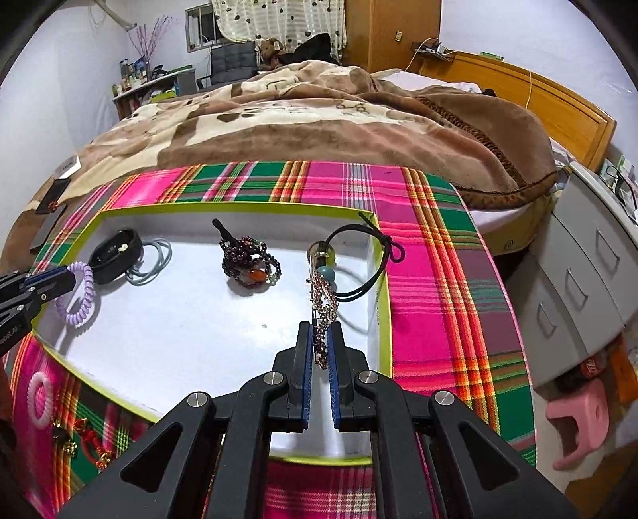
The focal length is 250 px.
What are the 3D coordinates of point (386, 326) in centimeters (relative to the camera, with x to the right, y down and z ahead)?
(3.4, 2.8, 11.3)

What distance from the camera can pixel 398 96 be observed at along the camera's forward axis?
2.290 feet

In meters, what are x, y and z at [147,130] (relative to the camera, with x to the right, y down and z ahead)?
(-0.626, -0.506, 0.636)

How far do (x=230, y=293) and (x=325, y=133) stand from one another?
1.545 ft

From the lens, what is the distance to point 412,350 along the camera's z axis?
13.5 cm

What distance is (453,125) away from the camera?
1.830 feet

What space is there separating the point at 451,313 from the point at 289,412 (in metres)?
0.134

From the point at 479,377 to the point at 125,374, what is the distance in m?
0.230

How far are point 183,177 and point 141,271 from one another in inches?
6.39

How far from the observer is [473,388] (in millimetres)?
114

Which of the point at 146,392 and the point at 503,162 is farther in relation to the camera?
the point at 503,162

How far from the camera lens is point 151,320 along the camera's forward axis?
14.2 centimetres

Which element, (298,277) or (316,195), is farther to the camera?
(316,195)

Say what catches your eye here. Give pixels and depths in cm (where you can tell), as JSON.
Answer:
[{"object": "black band", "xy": [116, 250]}, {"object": "beaded rhinestone clip", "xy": [325, 304], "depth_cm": 14.2}, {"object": "black cord tie", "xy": [359, 256]}, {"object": "pink spiral tie", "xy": [40, 399]}, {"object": "purple spiral hair tie", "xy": [82, 296]}, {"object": "dark bead bracelet", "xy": [249, 262]}]

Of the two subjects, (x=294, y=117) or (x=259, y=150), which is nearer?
(x=259, y=150)

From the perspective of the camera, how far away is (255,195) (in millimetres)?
236

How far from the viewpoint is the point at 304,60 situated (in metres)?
1.591

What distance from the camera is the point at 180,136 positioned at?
54.9cm
